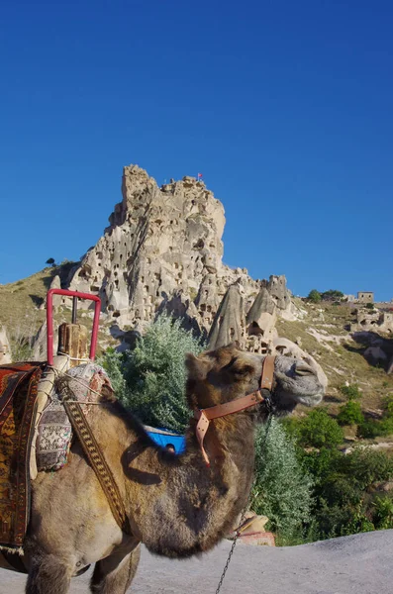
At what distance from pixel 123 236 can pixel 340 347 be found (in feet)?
83.1

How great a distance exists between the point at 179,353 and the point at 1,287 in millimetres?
49976

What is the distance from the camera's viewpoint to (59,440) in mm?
3594

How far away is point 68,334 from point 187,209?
236 feet

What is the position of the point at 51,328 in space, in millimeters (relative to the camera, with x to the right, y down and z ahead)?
(-1009, 218, 4141)

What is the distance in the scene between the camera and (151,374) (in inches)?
901

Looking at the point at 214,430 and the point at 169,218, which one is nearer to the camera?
the point at 214,430

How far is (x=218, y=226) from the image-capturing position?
256 feet

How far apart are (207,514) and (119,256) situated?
5821cm

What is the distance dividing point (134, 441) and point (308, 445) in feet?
83.9

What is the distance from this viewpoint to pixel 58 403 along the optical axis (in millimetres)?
3791

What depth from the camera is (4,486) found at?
362cm

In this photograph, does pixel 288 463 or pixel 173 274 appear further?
pixel 173 274

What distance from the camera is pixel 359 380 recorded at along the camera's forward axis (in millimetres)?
51469

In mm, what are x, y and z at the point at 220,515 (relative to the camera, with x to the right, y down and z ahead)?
(135, 1237, 3359)

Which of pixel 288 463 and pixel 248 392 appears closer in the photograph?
pixel 248 392

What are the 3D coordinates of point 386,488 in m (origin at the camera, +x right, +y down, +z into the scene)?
(5.07, 5.11, 15.83)

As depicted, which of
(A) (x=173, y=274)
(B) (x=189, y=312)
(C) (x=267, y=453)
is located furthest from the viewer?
(A) (x=173, y=274)

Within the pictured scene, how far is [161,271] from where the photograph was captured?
194ft

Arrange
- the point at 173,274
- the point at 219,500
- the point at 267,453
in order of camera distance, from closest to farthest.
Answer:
1. the point at 219,500
2. the point at 267,453
3. the point at 173,274

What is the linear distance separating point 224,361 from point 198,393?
0.85 feet

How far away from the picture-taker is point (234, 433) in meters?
3.52

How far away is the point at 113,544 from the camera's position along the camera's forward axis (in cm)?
365
